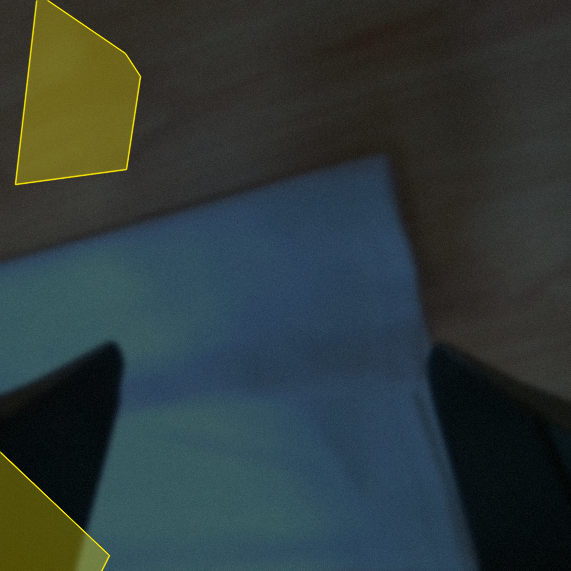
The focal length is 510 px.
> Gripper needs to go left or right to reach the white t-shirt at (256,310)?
Left
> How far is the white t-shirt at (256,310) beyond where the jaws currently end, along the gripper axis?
5.6 cm
